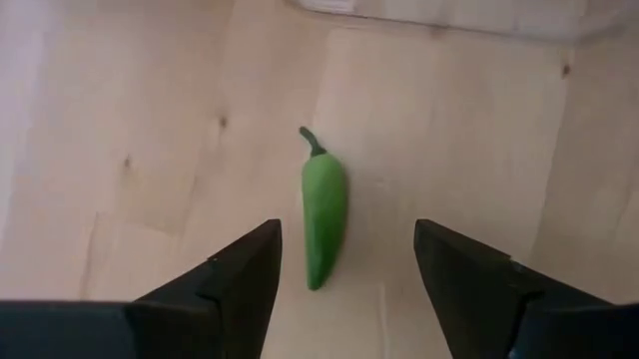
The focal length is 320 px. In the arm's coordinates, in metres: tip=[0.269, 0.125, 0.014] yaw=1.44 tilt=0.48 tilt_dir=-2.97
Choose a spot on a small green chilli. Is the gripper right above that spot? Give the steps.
Small green chilli: pixel (323, 207)
Where the gripper would land: (356, 235)
Gap right in the image ≈ -0.012 m
Gap up in the image ≈ 0.010 m
Image right, in the arm's axes = (cos(yaw), sin(yaw)) = (cos(1.44), sin(1.44)) = (0.130, 0.991)
Image up, in the arm's axes = (-sin(yaw), cos(yaw)) = (-0.991, 0.130)
Move = gap right × image right + gap up × image up = -0.012 × (0.130, 0.991) + 0.010 × (-0.991, 0.130) = (-0.011, -0.011) m
Goal = tip + move = (0.269, 0.125) + (-0.011, -0.011) = (0.258, 0.114) m
Distance to move = √((-0.011)² + (-0.011)²) = 0.016 m
Lined up (within 0.02 m)? 0.016 < 0.02, so yes
